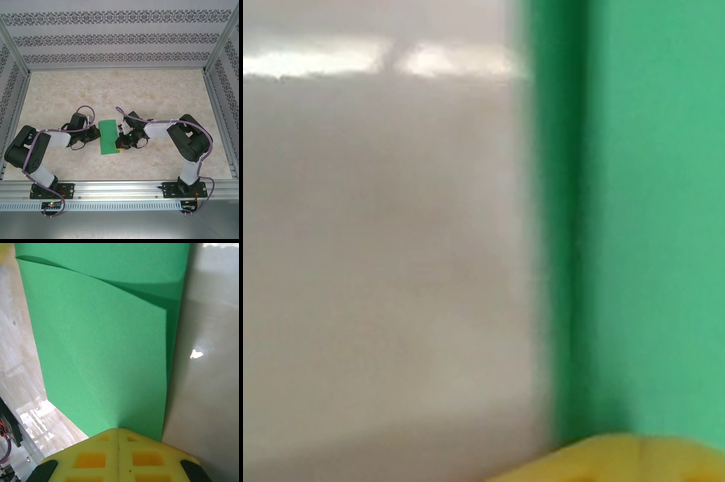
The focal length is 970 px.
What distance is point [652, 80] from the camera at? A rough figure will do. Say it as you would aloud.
nine centimetres
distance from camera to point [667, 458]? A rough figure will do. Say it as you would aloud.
nine centimetres
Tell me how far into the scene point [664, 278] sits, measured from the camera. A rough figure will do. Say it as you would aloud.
nine centimetres
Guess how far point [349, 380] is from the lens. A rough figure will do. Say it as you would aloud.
eight centimetres
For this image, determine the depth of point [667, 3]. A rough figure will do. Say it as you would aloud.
nine centimetres
